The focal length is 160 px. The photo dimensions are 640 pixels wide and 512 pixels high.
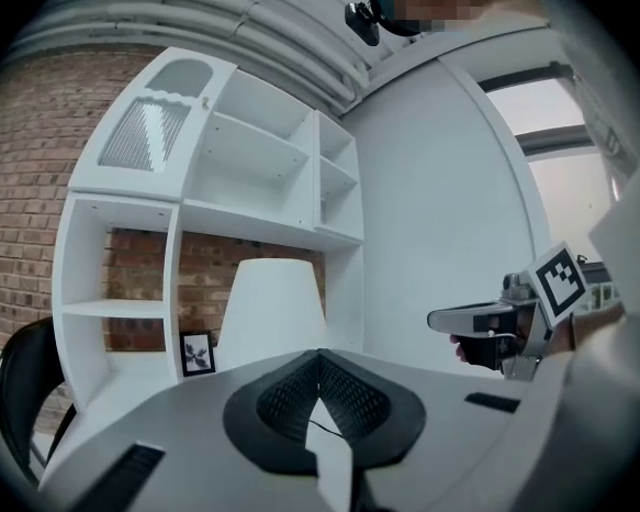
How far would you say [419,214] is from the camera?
2.823 ft

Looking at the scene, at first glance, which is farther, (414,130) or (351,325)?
(414,130)

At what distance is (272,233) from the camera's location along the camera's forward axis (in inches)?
22.46

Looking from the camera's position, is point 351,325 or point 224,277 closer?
point 224,277

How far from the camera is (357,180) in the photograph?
0.785 metres

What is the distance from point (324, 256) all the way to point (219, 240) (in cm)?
57.3

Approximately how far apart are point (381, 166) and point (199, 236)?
1178 mm

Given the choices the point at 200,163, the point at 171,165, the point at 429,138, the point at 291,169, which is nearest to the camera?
the point at 171,165

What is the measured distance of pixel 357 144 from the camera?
123.6 centimetres

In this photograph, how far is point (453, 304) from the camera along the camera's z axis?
2.238 feet

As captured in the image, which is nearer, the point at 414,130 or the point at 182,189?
the point at 182,189

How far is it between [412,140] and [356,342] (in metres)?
1.259

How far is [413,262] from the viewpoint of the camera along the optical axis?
870 mm

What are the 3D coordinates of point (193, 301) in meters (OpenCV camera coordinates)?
(-0.479, 0.170, 0.519)

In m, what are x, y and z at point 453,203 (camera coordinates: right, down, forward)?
(0.700, -0.278, 0.723)

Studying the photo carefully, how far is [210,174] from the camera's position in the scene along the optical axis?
548mm

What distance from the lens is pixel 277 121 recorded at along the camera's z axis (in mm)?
696

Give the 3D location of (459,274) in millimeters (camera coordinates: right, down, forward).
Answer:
(688, 82, 683)

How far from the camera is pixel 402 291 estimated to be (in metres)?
0.894

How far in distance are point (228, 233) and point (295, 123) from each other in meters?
0.656

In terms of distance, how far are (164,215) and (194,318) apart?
0.403 metres

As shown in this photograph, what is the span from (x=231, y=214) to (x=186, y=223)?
17.9 centimetres

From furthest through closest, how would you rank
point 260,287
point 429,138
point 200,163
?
point 429,138 → point 200,163 → point 260,287
